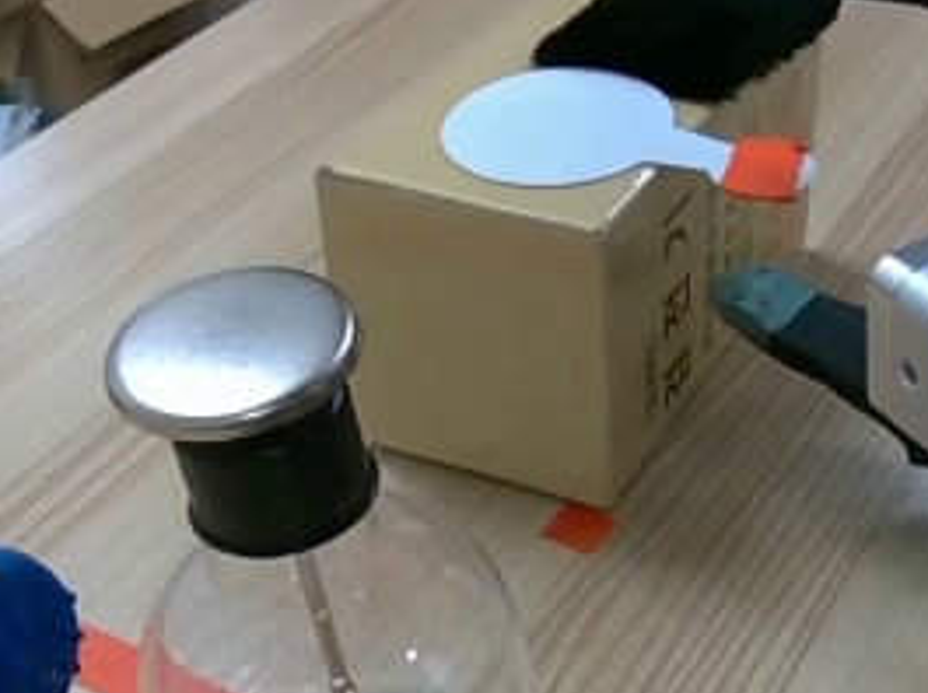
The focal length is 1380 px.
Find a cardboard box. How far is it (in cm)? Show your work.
Position in the image: (537, 316)
Edge pixels: (403, 98), (670, 418)
Size in pixels = sqrt((670 - 403)^2 + (418 - 98)^2) = 417 px
Actual size: about 13.4 cm
Depth = focal length * actual size / size in pixels = 1380 * 13.4 / 417 = 44.3 cm
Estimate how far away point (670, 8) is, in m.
0.455
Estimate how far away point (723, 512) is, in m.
0.441
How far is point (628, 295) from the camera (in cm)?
40.3
